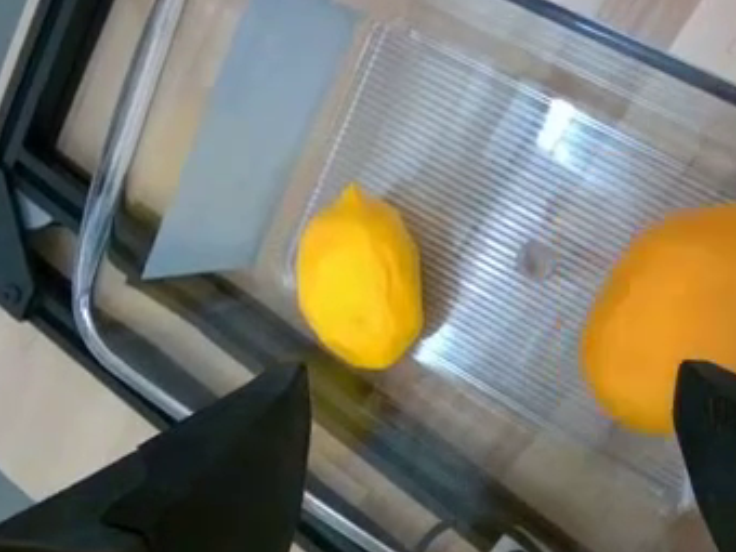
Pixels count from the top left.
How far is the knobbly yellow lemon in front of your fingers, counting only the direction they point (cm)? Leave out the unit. 14.5
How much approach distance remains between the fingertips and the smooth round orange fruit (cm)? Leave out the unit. 10.2
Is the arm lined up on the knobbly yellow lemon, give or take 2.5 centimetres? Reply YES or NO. NO
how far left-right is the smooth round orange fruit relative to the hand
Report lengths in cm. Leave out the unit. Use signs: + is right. 6.8
